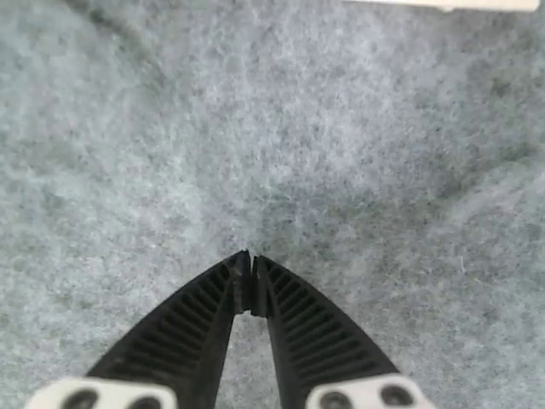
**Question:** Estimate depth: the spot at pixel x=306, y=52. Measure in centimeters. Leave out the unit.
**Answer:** 11.0

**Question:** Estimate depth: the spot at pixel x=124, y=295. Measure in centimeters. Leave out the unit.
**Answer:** 12.6

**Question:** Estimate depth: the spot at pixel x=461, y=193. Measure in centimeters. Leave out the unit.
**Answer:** 12.4

